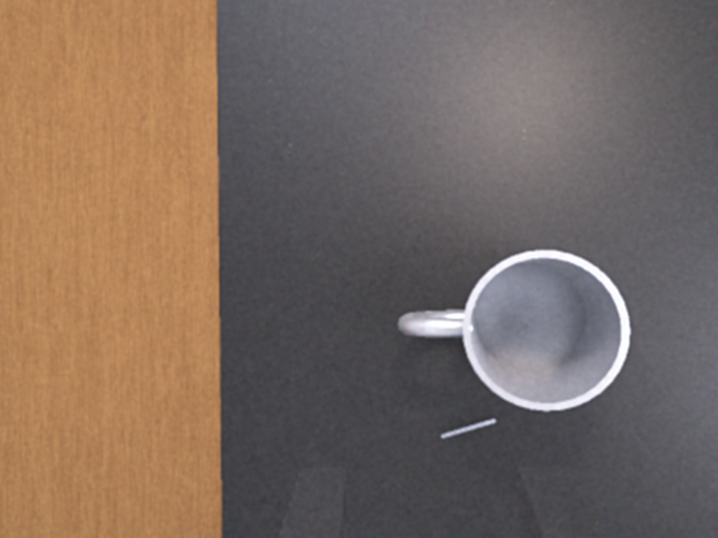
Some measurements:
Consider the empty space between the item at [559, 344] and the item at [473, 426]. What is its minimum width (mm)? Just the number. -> 30
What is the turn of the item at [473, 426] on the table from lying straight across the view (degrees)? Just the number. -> 20
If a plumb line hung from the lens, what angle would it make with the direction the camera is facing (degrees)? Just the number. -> 13
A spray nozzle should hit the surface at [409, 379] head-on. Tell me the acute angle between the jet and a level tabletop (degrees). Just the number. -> 90
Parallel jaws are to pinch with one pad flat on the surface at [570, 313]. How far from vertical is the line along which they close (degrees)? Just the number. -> 0
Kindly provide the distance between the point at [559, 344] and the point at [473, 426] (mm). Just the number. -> 73
